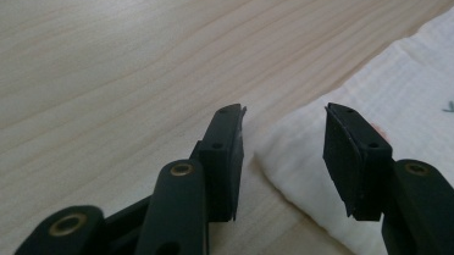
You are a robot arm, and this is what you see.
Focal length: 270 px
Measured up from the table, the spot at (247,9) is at 0 millimeters.
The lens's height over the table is 111 millimeters.
